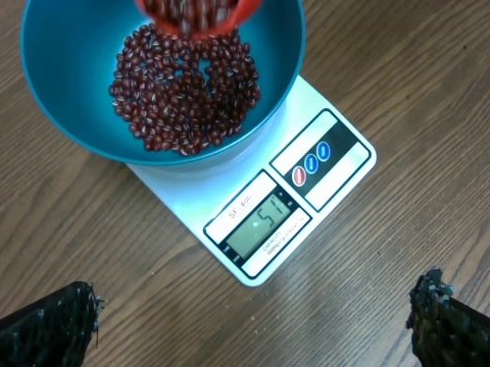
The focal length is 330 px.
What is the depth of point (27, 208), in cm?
27.6
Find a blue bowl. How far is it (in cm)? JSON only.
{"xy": [76, 31], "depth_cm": 22.9}
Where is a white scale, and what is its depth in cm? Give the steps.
Position in the image: (254, 195)
Endpoints: (190, 229), (322, 98)
Span in pixels = √((322 - 190)² + (229 - 98)²) = 186 px
Physical span ≈ 15.1 cm
Depth = focal length × physical span / span in pixels = 330 × 15.1 / 186 = 26.8 cm
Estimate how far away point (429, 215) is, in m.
0.279
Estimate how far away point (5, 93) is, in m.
0.295
